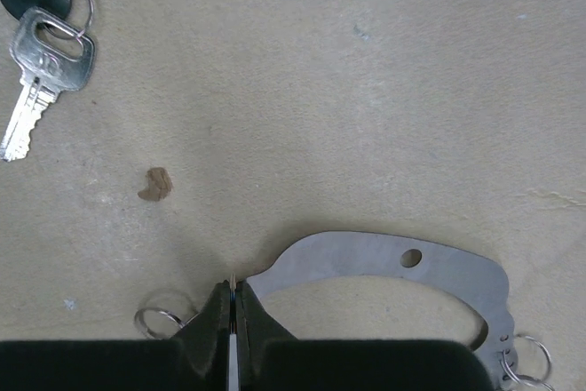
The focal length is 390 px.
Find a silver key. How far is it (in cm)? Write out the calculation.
Location: (55, 71)
Edge pixels: (8, 161), (65, 22)
Size in the image = √((65 − 8)² + (161 − 22)²) = 150 px
Actual size ≈ 5.2 cm
Distance from the camera = focal length × actual size ÷ size in the image = 390 × 5.2 ÷ 150 = 13.5 cm
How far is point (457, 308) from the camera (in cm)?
18.0
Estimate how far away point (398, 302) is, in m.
0.175
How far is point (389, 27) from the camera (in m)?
0.134
